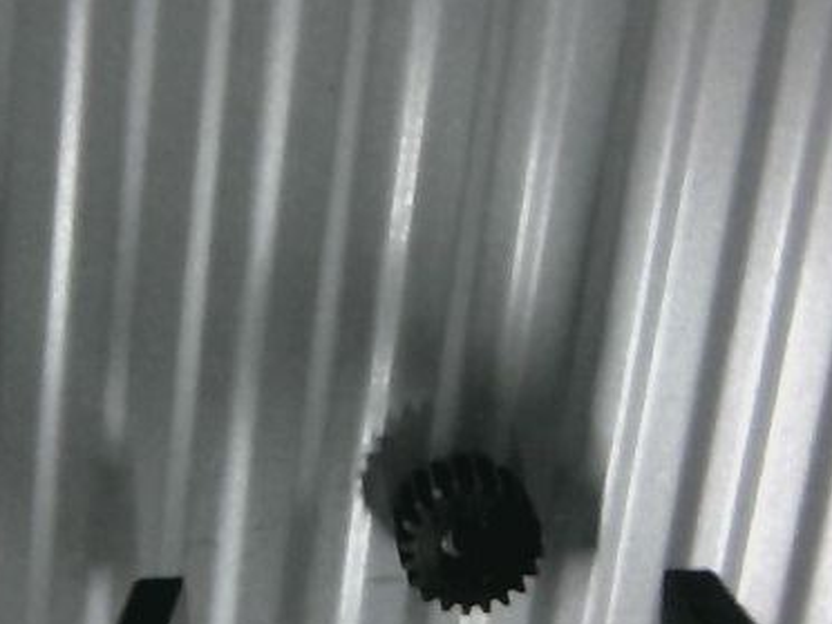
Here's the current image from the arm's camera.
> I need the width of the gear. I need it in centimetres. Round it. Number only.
2
